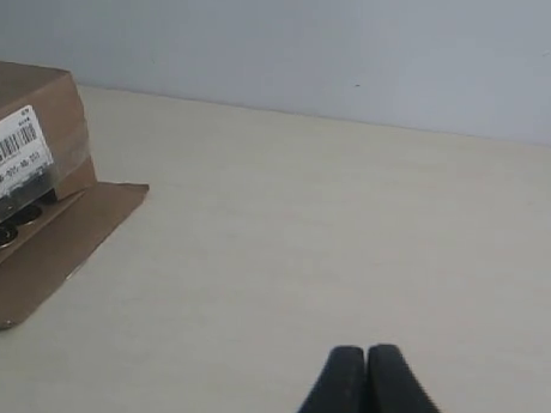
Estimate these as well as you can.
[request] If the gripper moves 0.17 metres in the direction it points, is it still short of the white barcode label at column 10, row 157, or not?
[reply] Yep.
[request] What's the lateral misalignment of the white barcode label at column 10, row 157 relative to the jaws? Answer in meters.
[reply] Left by 0.238 metres.
